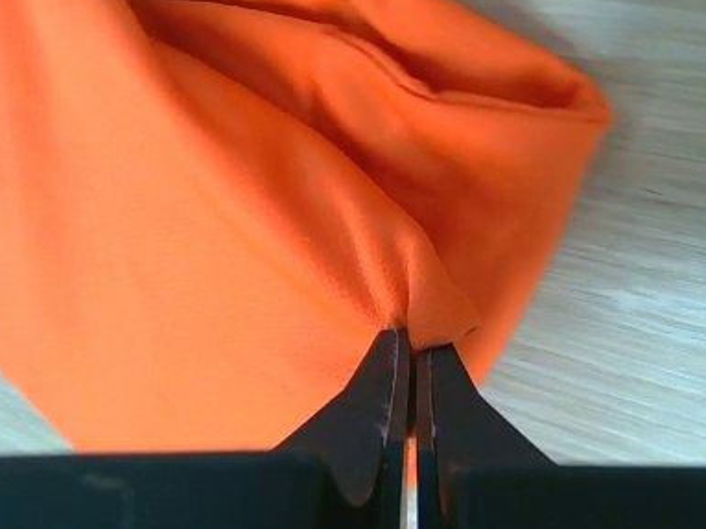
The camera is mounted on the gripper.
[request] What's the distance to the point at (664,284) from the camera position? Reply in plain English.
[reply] The distance between the lens and the point at (664,284) is 15.6 cm.
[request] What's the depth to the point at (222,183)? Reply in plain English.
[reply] The point at (222,183) sits 17.1 cm from the camera.
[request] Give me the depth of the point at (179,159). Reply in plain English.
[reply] From the viewpoint of this photo, the point at (179,159) is 18.1 cm away.
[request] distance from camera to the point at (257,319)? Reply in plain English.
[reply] The distance from the camera to the point at (257,319) comes out to 18.7 cm.
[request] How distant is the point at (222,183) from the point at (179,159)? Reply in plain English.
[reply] The actual distance between the point at (179,159) and the point at (222,183) is close to 1.7 cm.
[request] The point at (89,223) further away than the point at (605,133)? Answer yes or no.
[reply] Yes
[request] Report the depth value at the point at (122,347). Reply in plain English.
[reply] The distance between the lens and the point at (122,347) is 22.7 cm.
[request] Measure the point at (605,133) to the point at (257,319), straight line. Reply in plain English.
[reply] In the real scene, the point at (605,133) and the point at (257,319) are separated by 9.6 cm, point to point.
